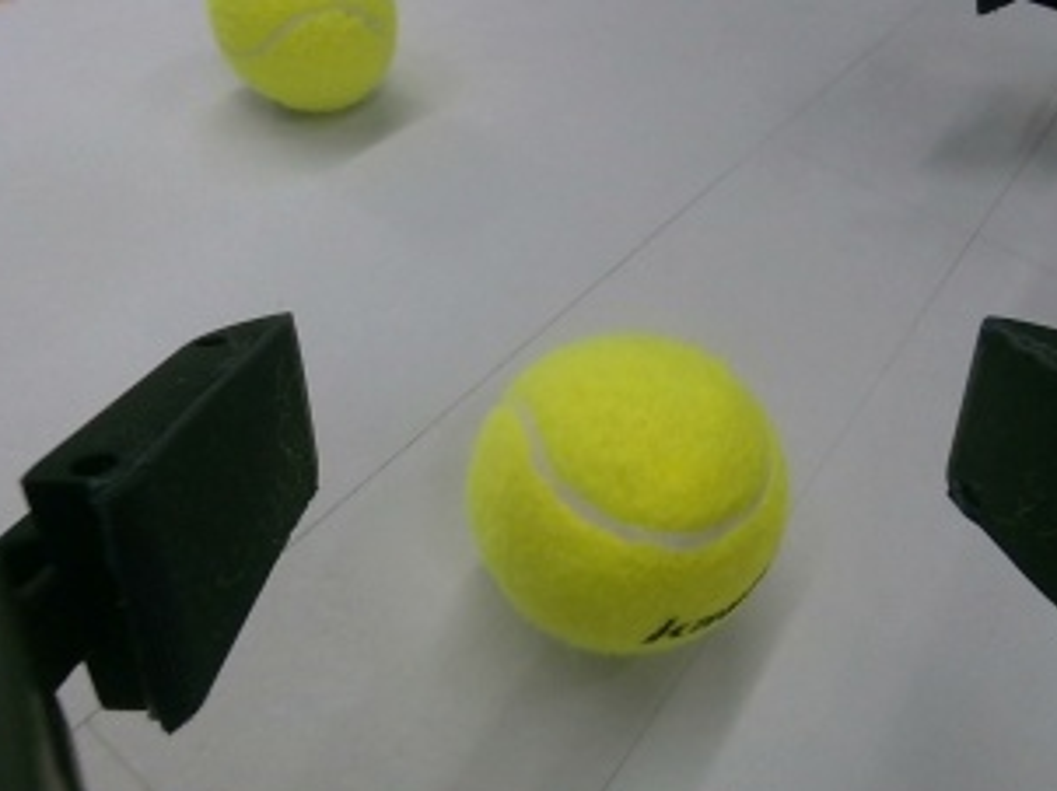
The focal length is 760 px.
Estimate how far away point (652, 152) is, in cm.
30.7
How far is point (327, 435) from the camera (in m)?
0.204
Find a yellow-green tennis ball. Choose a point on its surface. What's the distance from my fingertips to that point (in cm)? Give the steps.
Where the fingertips would meet: pixel (617, 386), depth ≈ 10.8 cm
Yellow-green tennis ball: pixel (309, 47), depth ≈ 26.1 cm
Forward = object depth - fingertip depth = 26.1 - 10.8 = 15.3 cm
Right of the fingertips ≈ -10.0 cm
Down from the fingertips ≈ -12.4 cm
Distance = √(forward² + right² + down²) = √(15.3² + (-10.0)² + (-12.4)²) = 22.1 cm
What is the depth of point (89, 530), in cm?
6.2
